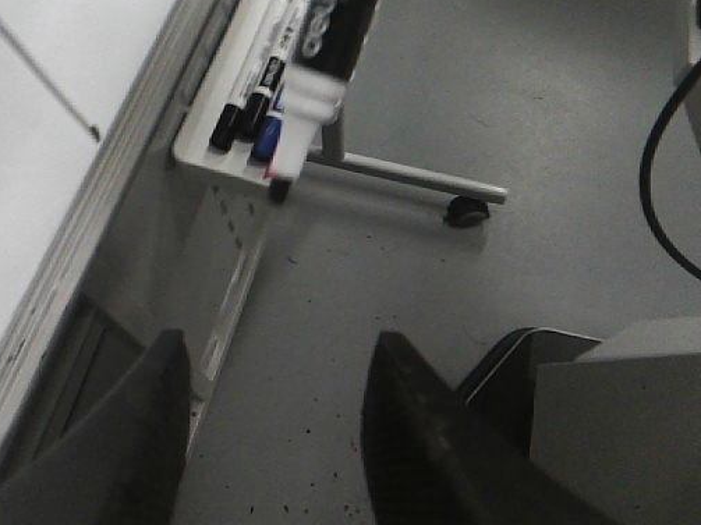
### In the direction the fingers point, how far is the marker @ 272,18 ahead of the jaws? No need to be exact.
44 cm

